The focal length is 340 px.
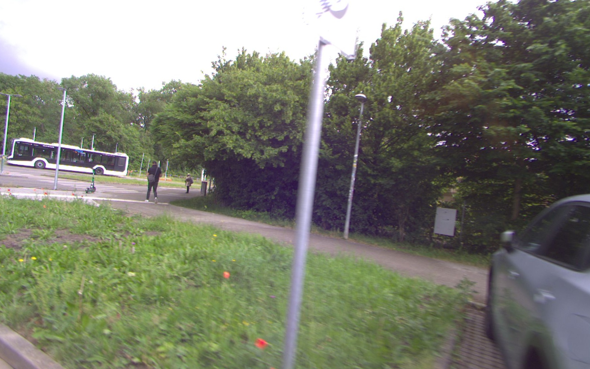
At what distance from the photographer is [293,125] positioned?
11.6 metres

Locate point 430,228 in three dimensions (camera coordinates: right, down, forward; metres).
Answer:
(4.56, 1.43, 11.39)

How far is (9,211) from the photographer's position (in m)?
7.18

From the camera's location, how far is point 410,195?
34.3ft

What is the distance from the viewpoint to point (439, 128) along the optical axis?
375 inches

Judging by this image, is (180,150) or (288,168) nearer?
(288,168)

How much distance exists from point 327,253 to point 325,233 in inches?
133

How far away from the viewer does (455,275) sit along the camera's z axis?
681 centimetres

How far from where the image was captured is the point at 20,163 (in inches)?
1408

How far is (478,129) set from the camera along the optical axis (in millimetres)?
8247

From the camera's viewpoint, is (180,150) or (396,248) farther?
(180,150)

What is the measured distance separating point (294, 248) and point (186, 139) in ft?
27.8

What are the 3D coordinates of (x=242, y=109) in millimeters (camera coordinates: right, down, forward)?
(-1879, -2602, 12175)

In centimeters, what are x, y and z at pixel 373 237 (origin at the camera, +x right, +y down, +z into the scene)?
(259, 168, 1117)

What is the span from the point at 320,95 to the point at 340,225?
32.9ft

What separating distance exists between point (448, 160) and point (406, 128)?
1.56 meters

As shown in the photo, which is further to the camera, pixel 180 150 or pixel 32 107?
pixel 32 107

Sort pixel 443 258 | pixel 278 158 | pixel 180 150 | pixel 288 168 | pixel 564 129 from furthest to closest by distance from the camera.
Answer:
pixel 180 150 → pixel 288 168 → pixel 278 158 → pixel 443 258 → pixel 564 129

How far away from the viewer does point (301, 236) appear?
9.34 m

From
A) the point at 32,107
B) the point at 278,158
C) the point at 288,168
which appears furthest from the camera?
the point at 32,107

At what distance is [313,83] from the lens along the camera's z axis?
7.12ft

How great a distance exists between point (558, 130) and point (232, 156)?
29.1ft

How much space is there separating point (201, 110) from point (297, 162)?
191 inches
